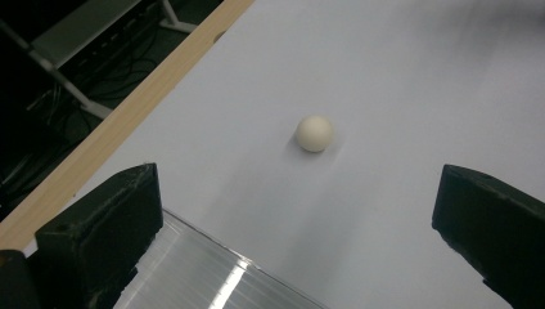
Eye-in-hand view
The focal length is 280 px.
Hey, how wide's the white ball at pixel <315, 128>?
About 3.8cm.
